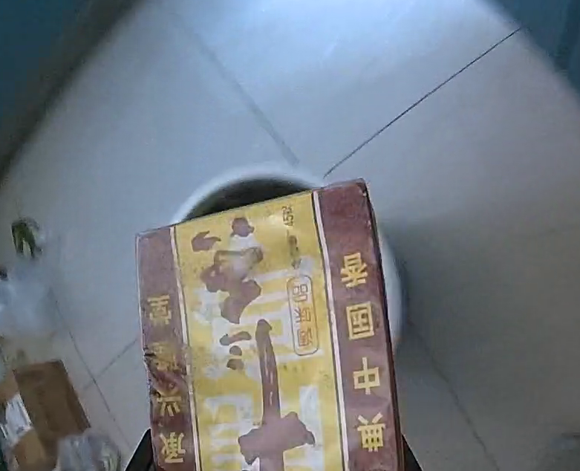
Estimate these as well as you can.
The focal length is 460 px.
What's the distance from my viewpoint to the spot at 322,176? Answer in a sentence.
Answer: Seen from the camera, the spot at 322,176 lies at a depth of 588 mm.
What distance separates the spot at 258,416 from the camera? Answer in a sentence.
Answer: Relative to the camera, the spot at 258,416 sits at a depth of 88 mm.
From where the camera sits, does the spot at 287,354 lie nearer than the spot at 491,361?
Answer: yes
